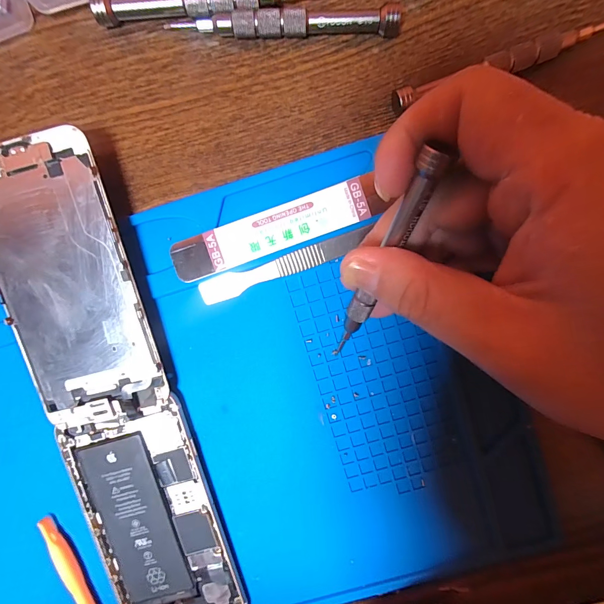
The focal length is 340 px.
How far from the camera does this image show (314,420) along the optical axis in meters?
0.175

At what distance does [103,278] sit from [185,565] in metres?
0.157

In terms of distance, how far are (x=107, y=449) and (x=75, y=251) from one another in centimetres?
10.2

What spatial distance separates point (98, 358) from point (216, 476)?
86 millimetres

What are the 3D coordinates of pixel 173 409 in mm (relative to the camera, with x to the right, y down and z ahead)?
(-65, 54, 170)

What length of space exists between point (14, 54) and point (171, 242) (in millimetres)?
116

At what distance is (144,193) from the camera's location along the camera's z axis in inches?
6.59

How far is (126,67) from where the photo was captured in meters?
0.161

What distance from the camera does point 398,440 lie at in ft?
0.577

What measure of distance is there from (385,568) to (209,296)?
0.569 feet

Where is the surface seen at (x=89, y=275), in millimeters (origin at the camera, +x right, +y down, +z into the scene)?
(-99, -13, 157)

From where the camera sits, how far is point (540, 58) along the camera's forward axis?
0.149 meters

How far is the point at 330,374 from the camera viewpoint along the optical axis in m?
0.173

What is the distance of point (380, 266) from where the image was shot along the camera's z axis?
0.378 feet

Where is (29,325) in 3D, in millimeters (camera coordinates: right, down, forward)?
(-131, 12, 162)

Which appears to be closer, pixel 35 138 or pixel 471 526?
pixel 35 138

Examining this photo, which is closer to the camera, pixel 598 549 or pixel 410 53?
pixel 410 53

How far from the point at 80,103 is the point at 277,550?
25.2 centimetres

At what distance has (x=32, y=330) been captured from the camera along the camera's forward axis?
16.3cm

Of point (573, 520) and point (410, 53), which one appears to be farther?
point (573, 520)

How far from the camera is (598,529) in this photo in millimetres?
181
